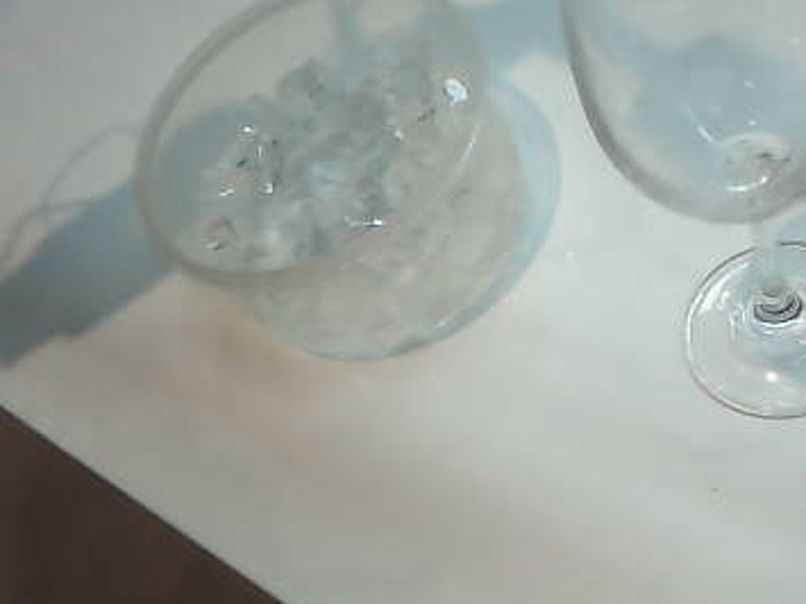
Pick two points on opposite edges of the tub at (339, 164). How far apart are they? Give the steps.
Physical span: about 16.2 cm
Edges: (263, 1), (393, 353)
Span in the image = sqrt((393 - 263)^2 + (353 - 1)^2) = 375 px
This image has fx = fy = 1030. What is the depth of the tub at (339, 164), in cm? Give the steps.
Depth = focal length * physical span / span in the image = 1030 * 16.2 / 375 = 44.5 cm
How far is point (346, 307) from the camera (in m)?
0.415
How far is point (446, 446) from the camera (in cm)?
41.3
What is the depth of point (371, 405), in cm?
43.3
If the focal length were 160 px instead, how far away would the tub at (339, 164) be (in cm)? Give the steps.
Depth = focal length * physical span / span in the image = 160 * 16.2 / 375 = 6.9 cm
